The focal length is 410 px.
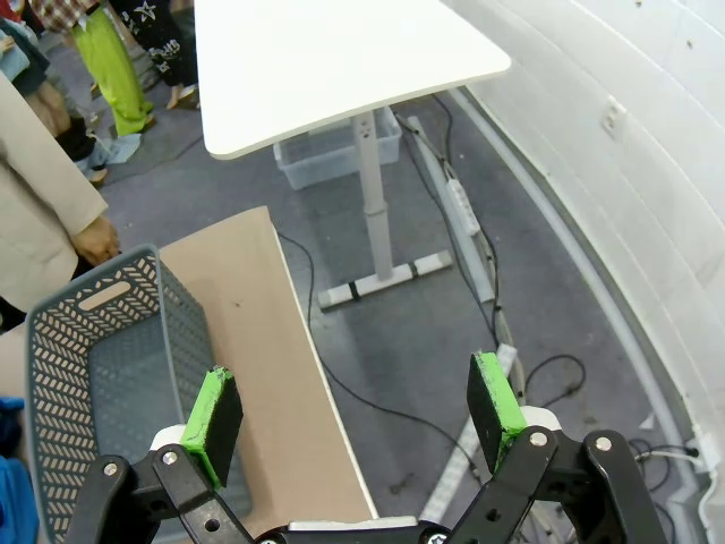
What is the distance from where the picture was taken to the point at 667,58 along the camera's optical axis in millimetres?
661

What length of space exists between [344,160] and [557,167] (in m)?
0.85

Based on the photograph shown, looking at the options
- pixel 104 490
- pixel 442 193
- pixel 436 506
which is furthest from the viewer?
pixel 442 193

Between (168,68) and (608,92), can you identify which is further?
(168,68)

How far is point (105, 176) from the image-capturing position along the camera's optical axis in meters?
1.99

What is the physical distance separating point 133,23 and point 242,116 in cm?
189.5

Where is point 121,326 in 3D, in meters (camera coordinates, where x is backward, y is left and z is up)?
(-0.513, 0.350, -0.072)

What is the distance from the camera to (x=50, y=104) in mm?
1492

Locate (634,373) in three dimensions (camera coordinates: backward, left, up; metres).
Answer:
(-1.198, -0.936, -0.339)

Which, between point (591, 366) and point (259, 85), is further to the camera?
point (591, 366)

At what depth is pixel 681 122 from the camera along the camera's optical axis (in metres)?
0.71

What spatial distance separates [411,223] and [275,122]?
100.1 cm

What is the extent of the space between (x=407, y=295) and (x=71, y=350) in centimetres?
114.3

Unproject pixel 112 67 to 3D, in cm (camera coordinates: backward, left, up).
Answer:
(-165.7, 132.4, 108.7)

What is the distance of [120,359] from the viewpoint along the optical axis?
0.49 meters

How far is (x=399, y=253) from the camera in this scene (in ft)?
5.15

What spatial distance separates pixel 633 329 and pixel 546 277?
392mm

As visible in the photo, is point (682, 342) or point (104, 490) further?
point (682, 342)

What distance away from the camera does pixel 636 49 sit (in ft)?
2.43

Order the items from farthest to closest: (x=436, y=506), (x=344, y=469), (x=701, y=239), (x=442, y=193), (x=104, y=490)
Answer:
(x=442, y=193)
(x=436, y=506)
(x=701, y=239)
(x=344, y=469)
(x=104, y=490)

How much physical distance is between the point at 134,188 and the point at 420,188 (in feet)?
4.88

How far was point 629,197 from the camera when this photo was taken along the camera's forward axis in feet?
3.28

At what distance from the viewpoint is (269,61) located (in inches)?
32.88
